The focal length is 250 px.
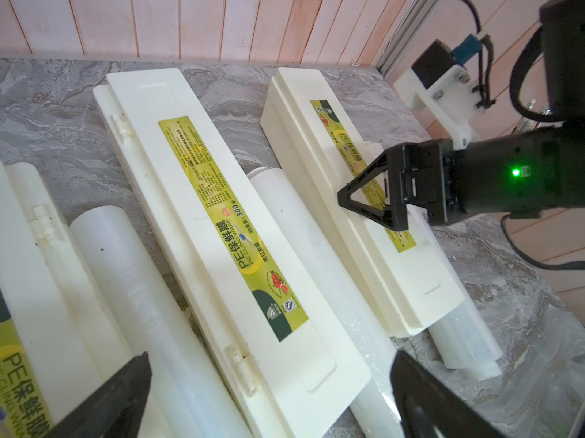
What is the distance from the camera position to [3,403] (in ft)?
0.351

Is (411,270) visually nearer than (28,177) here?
No

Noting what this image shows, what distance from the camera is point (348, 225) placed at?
0.936ft

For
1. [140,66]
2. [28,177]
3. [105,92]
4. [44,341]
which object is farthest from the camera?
[140,66]

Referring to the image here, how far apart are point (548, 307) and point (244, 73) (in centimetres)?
66.0

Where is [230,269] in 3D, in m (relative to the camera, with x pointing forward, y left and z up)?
(0.181, 0.048, -0.036)

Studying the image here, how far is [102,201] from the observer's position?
25.0 centimetres

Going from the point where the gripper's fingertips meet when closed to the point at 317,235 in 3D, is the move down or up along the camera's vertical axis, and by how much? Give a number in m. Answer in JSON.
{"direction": "up", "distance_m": 0.035}

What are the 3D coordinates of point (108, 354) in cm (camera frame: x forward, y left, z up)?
(14.0, 11.4, -7.9)

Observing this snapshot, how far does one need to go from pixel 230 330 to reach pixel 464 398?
1.060 feet

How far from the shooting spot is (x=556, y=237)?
0.540 meters

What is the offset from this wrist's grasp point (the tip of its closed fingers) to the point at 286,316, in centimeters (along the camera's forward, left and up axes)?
(9.0, -0.4, -1.6)

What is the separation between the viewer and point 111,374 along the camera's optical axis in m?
0.136

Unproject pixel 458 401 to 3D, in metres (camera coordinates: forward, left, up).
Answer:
(0.071, -0.045, -0.047)

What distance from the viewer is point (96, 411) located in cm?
6.1

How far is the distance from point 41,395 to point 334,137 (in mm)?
332

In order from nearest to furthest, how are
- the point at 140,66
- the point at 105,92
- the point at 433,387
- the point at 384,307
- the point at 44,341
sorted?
the point at 433,387 → the point at 44,341 → the point at 105,92 → the point at 384,307 → the point at 140,66

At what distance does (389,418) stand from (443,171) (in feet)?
0.655

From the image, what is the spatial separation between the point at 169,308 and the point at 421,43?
0.779 metres

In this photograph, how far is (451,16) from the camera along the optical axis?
59.3 cm

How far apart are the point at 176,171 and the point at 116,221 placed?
0.074 meters

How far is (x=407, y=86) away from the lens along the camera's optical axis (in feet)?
0.756

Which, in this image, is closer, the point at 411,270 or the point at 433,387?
the point at 433,387

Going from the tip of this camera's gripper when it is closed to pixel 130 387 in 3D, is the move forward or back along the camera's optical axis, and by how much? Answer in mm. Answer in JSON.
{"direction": "back", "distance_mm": 19}

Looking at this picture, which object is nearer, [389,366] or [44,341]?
[44,341]

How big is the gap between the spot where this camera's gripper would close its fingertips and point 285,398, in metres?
0.085

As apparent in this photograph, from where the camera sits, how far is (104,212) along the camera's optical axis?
207 mm
